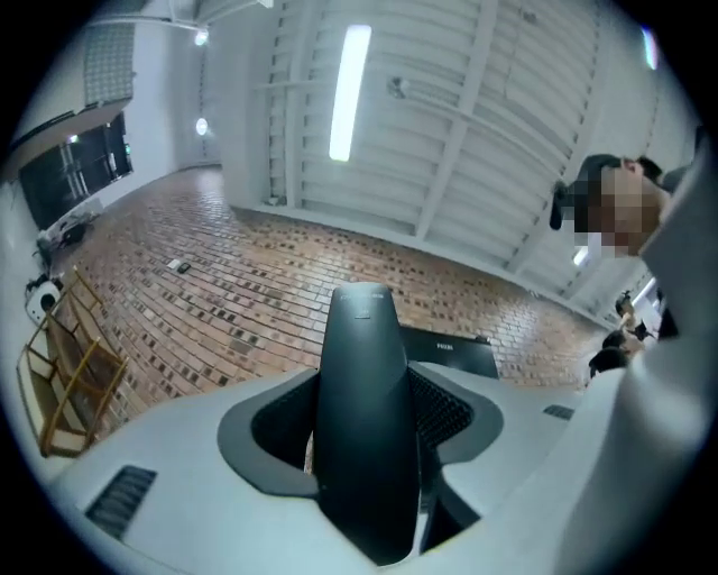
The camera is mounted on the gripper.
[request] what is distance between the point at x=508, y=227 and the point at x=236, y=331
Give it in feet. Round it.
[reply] Around 9 ft, point to point.
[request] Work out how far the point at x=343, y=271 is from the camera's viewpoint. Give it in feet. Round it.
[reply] It's roughly 4 ft from the lens.
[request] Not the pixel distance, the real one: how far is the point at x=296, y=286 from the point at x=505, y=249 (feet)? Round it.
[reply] Just about 8 ft.
